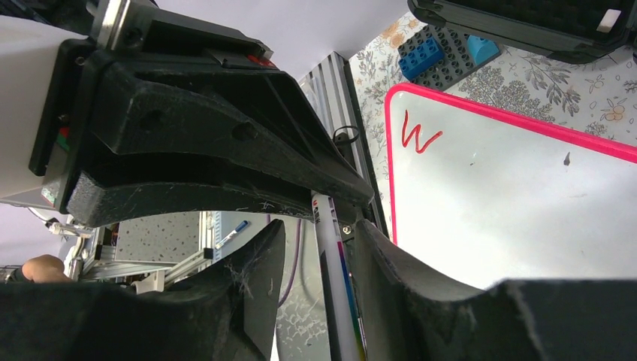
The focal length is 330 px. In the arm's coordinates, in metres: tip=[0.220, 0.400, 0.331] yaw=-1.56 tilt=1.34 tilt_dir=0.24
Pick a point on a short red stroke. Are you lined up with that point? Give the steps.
Short red stroke: at (415, 131)
Spot straight below the gripper: (472, 262)
Gap right in the image ~ -0.001 m
Gap up in the image ~ 0.096 m
Image right, in the arm's axes = (cos(yaw), sin(yaw)) = (cos(-1.56), sin(-1.56)) = (0.011, -1.000)
Image up, in the arm's axes = (-sin(yaw), cos(yaw)) = (1.000, 0.011)
Move = gap right * image right + gap up * image up = -0.001 * (0.011, -1.000) + 0.096 * (1.000, 0.011) = (0.096, 0.002) m
Goal = tip + move = (0.220, 0.400) + (0.096, 0.002) = (0.316, 0.402) m
Distance to move = sqrt(0.096**2 + 0.002**2) = 0.096 m
Lined up (within 0.02 m)? 0.096 >= 0.02, so no
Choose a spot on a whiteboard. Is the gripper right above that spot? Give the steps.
Whiteboard: at (514, 187)
Spot straight below the gripper: (472, 262)
Gap right in the image ~ 0.057 m
Gap up in the image ~ 0.034 m
Image right, in the arm's axes = (cos(yaw), sin(yaw)) = (cos(-1.56), sin(-1.56)) = (0.011, -1.000)
Image up, in the arm's axes = (-sin(yaw), cos(yaw)) = (1.000, 0.011)
Move = gap right * image right + gap up * image up = 0.057 * (0.011, -1.000) + 0.034 * (1.000, 0.011) = (0.035, -0.057) m
Goal = tip + move = (0.220, 0.400) + (0.035, -0.057) = (0.255, 0.343) m
Distance to move = sqrt(0.035**2 + (-0.057)**2) = 0.067 m
Lined up (within 0.02 m)? 0.067 >= 0.02, so no
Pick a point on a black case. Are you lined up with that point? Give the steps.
Black case: at (544, 26)
Spot straight below the gripper: (472, 262)
Gap right in the image ~ 0.094 m
Gap up in the image ~ 0.220 m
Image right, in the arm's axes = (cos(yaw), sin(yaw)) = (cos(-1.56), sin(-1.56)) = (0.011, -1.000)
Image up, in the arm's axes = (-sin(yaw), cos(yaw)) = (1.000, 0.011)
Move = gap right * image right + gap up * image up = 0.094 * (0.011, -1.000) + 0.220 * (1.000, 0.011) = (0.221, -0.092) m
Goal = tip + move = (0.220, 0.400) + (0.221, -0.092) = (0.441, 0.308) m
Distance to move = sqrt(0.221**2 + (-0.092)**2) = 0.239 m
Lined up (within 0.02 m)? 0.239 >= 0.02, so no
